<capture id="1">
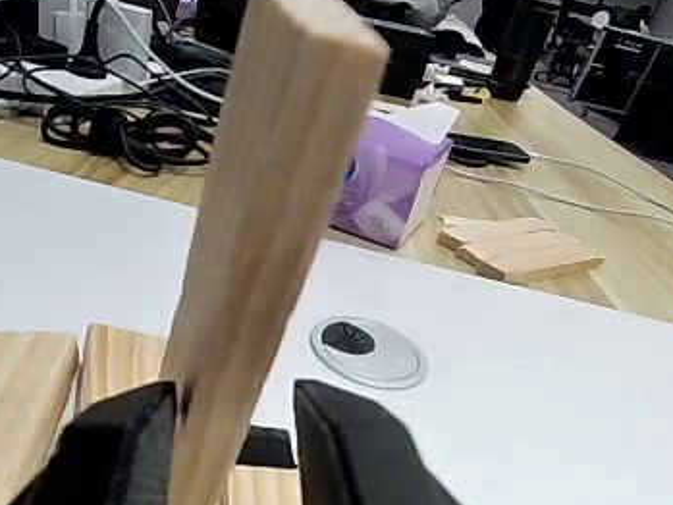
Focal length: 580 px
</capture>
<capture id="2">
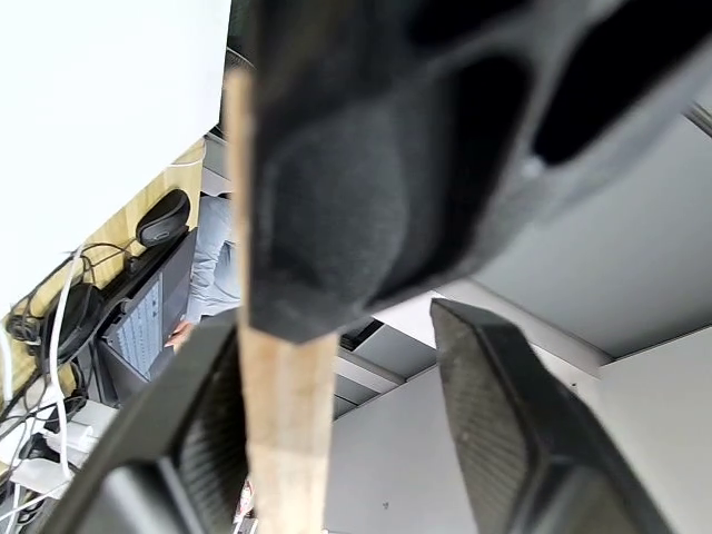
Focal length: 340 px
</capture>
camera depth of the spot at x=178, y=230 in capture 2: 56.9 centimetres
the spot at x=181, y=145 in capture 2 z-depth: 46.5 centimetres
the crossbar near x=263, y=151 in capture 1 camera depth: 7.9 centimetres
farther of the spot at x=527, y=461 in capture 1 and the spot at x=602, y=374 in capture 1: The spot at x=602, y=374 in capture 1
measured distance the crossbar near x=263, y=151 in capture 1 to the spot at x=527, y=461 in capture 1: 21.0 centimetres
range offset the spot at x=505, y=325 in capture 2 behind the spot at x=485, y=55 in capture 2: 3.8 centimetres
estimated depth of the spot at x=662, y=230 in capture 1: 65.1 centimetres
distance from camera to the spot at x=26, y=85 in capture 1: 49.2 centimetres
